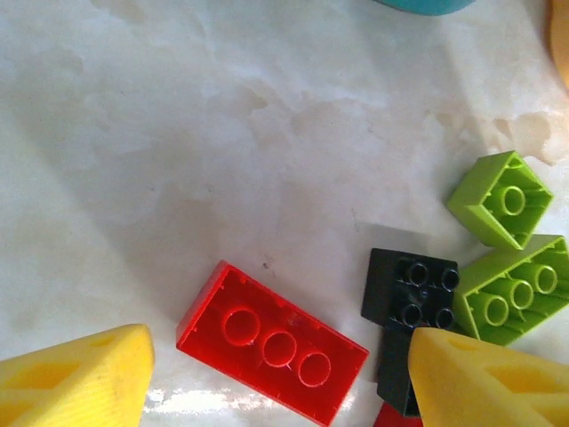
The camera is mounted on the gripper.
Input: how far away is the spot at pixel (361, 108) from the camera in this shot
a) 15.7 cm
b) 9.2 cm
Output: a)
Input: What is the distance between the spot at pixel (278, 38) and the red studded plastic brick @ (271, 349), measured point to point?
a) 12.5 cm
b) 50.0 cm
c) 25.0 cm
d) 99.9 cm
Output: a)
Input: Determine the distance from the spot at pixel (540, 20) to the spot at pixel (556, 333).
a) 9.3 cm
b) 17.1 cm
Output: b)
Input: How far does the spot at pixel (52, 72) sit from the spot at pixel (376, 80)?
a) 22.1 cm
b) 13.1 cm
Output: b)
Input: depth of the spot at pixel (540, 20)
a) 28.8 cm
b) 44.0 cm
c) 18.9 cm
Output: c)
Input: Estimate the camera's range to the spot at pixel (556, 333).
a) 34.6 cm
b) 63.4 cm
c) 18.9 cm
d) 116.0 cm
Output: c)
